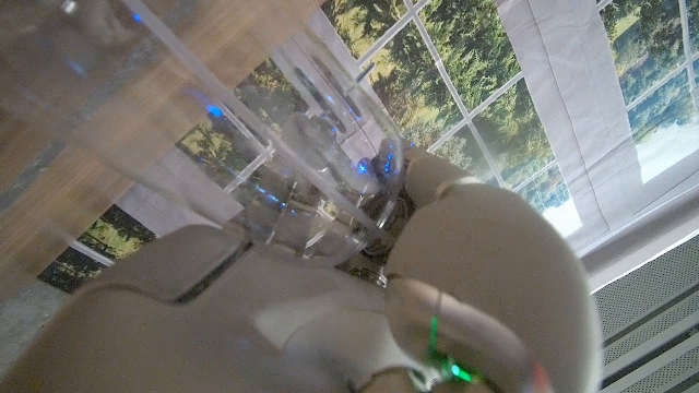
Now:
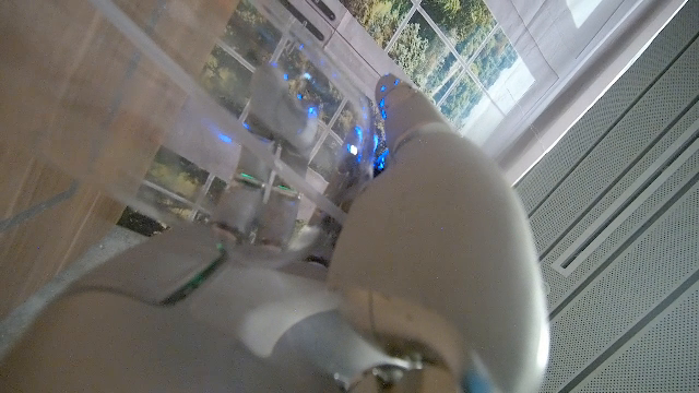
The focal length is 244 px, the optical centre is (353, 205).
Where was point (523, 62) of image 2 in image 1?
[574, 205]
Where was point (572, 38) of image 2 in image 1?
[634, 193]
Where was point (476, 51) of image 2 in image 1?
[524, 182]
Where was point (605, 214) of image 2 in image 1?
[619, 363]
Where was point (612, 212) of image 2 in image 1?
[627, 363]
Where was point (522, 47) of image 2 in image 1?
[576, 189]
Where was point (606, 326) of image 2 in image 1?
out of view
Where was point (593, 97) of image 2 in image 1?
[644, 260]
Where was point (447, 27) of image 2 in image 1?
[497, 151]
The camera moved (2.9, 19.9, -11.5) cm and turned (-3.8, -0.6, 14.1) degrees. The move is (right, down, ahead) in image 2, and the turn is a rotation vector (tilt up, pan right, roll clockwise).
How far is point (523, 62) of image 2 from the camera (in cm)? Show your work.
In image 1: (574, 205)
Lens distortion: small, but non-square pixels can throw off triangulation
Depth ≈ 66.6 cm
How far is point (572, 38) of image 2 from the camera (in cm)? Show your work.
In image 1: (634, 193)
Lens distortion: small, but non-square pixels can throw off triangulation
Depth ≈ 66.5 cm
